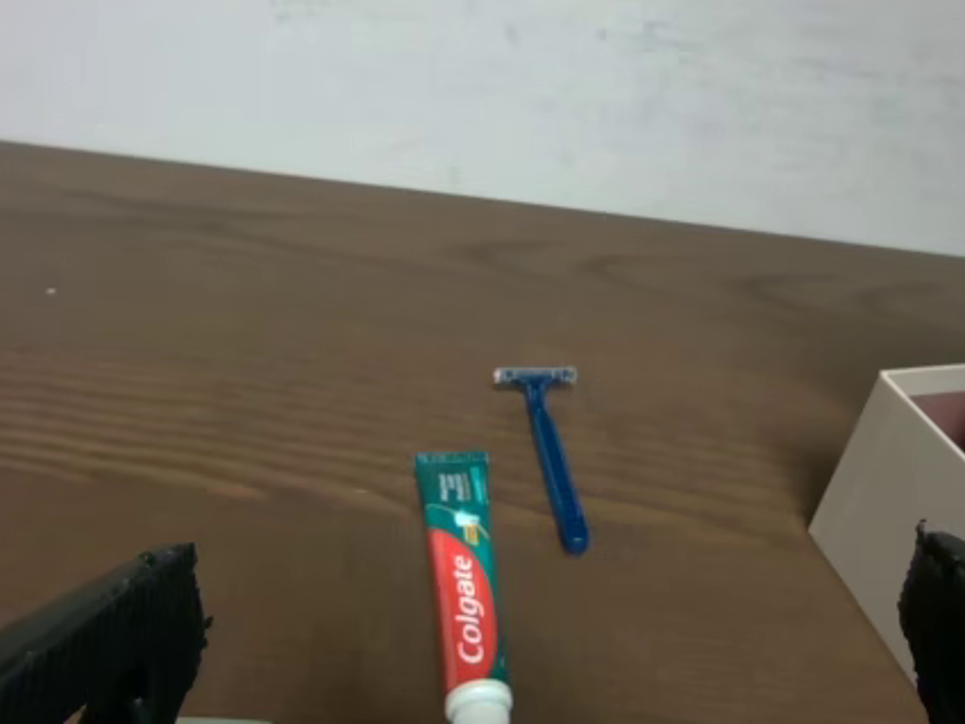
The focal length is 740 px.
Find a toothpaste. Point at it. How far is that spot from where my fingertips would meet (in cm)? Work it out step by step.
Where the fingertips would meet: pixel (532, 578), depth ≈ 9.5 cm
Toothpaste: pixel (450, 473), depth ≈ 32.6 cm
Forward = object depth - fingertip depth = 32.6 - 9.5 = 23.1 cm
Right of the fingertips ≈ -3.8 cm
Down from the fingertips ≈ 3.5 cm
Straight-line distance = √(forward² + right² + down²) = √(23.1² + (-3.8)² + 3.5²) = 23.7 cm
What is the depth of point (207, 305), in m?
0.437
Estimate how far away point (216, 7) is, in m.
0.542
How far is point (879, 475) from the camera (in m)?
0.289
